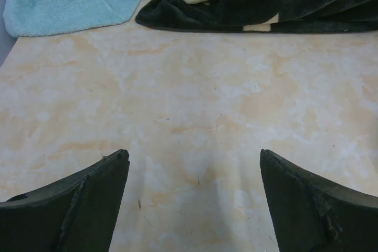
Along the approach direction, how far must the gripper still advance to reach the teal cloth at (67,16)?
26.4 cm
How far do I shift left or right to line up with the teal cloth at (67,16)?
left: 19.1 cm
